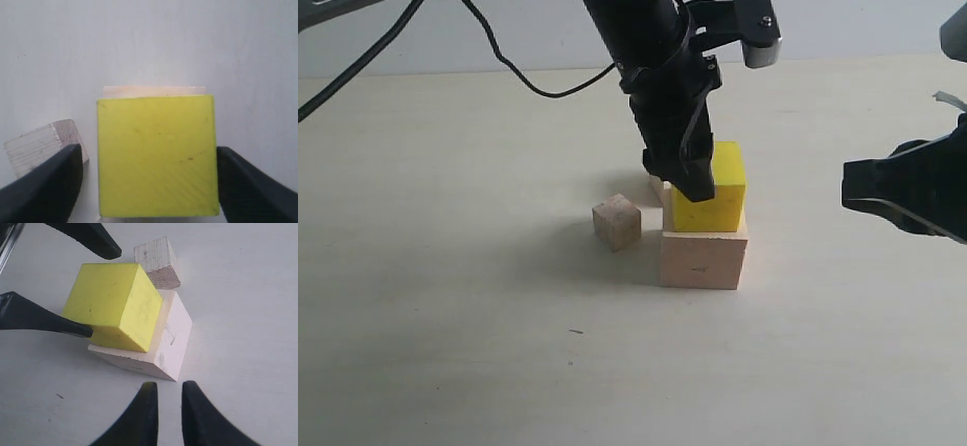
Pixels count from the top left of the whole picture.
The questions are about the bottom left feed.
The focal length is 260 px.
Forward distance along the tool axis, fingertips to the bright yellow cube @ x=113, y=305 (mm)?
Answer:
102 mm.
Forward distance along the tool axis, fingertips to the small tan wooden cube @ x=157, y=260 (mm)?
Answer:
243 mm.
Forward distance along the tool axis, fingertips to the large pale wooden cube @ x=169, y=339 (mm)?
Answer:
150 mm.
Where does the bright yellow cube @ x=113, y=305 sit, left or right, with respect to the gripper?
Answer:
Left.
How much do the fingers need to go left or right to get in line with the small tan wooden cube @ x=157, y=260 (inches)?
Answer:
Left 0.4 in.
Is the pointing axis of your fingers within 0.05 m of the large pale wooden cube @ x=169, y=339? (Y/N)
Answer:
Y.
